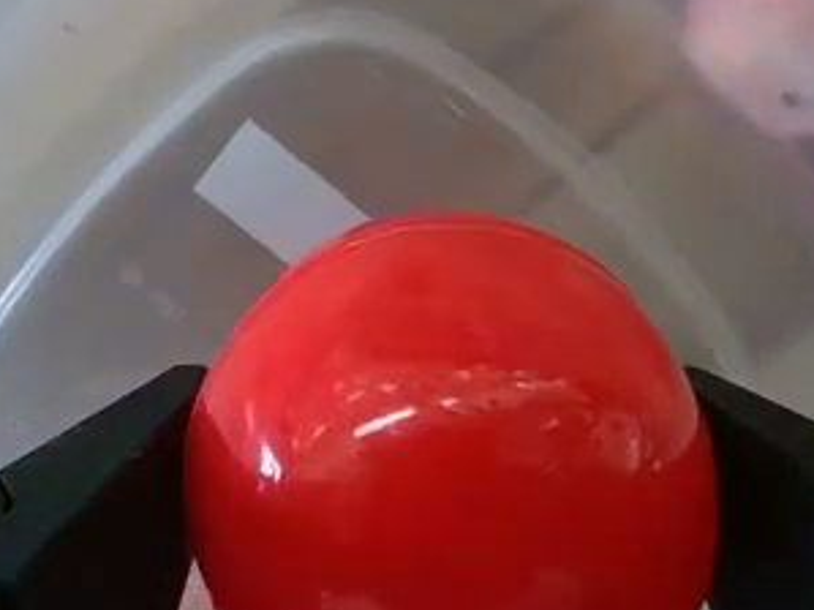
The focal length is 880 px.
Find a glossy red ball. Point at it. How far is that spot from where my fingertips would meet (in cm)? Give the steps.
Where the fingertips would meet: at (454, 413), depth ≈ 11.0 cm
Glossy red ball: at (442, 475), depth ≈ 7.4 cm
Ahead = object depth − fingertip depth = 7.4 − 11.0 = -3.6 cm
Right of the fingertips ≈ -0.4 cm
Down from the fingertips ≈ -0.1 cm
Straight-line distance = √(ahead² + right² + down²) = √((-3.6)² + (-0.4)² + (-0.1)²) = 3.6 cm
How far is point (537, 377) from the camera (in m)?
0.08
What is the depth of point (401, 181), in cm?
12.9
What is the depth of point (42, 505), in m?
0.07
